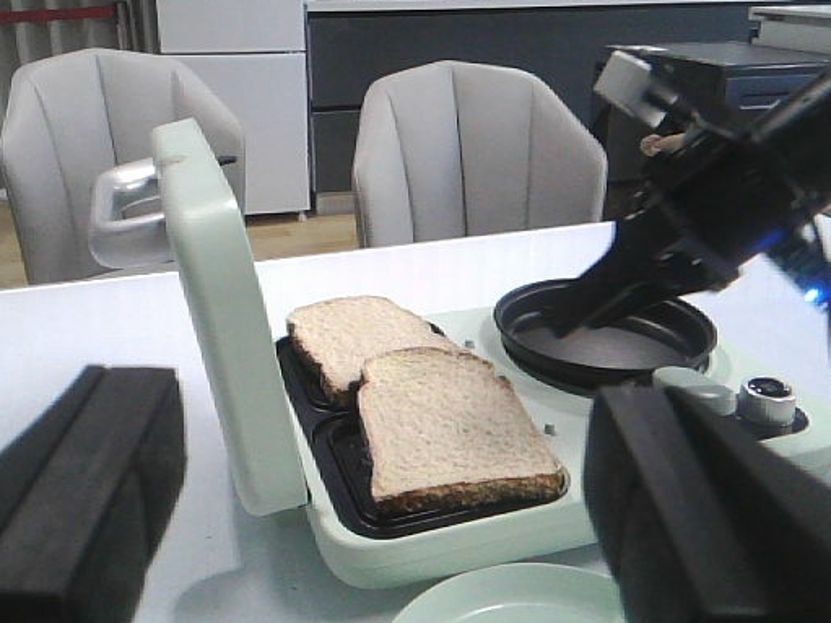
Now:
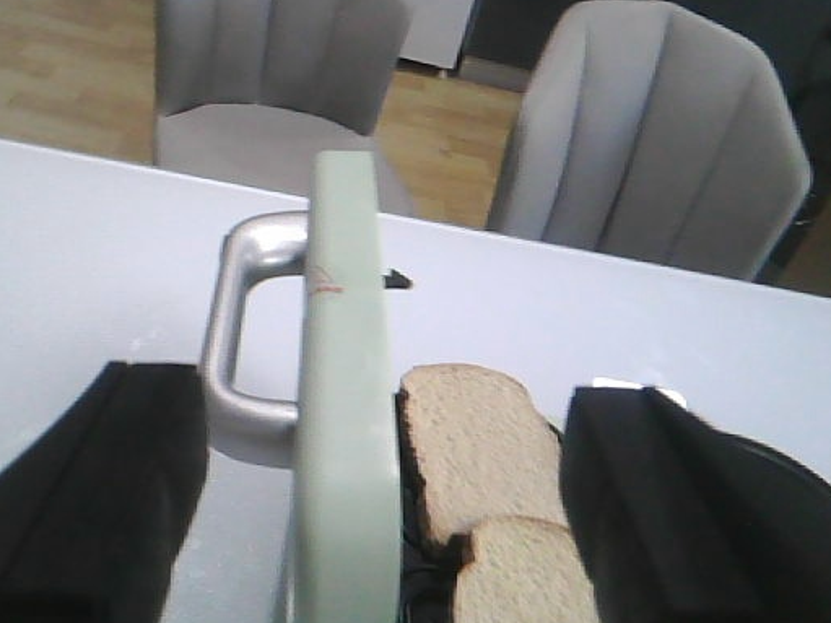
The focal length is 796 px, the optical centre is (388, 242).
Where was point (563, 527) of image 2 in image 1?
[432, 348]
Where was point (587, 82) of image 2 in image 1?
[404, 137]
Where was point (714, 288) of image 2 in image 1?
[546, 235]
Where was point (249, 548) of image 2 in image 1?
[198, 477]
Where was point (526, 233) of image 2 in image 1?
hidden
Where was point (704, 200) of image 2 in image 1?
[536, 203]
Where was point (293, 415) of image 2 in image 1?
[160, 216]
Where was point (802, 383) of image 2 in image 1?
hidden
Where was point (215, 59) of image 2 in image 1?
[78, 234]
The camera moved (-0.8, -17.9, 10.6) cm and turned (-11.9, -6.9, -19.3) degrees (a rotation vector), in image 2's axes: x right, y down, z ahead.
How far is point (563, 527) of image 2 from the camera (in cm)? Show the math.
Same point in image 1: (432, 348)
Lens distortion: small
With the camera's turn undone = (432, 348) rotated by (11.9, 6.9, 19.3) degrees = (517, 210)
Shift in y = 210 - 527 = -317 px
Pixels from centre = 210 - 242 = -32 px
Depth = (focal length × move down - pixels from centre × move ahead) / shift = (796 × (-17.9) - (-32) × 10.6) / (-317) = (-14248.4 - (-339.2)) / (-317) = -13909.2 / (-317) = 43.9 cm
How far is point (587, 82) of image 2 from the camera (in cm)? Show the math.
Same point in image 1: (404, 137)
Lens distortion: small
With the camera's turn undone = (404, 137) rotated by (11.9, 6.9, 19.3) degrees = (567, -9)
Shift in y = -9 - 82 = -91 px
Pixels from centre = -9 - 242 = -251 px
Depth = (focal length × move down - pixels from centre × move ahead) / shift = (796 × (-17.9) - (-251) × 10.6) / (-91) = (-14248.4 - (-2660.6)) / (-91) = -11587.8 / (-91) = 127.3 cm
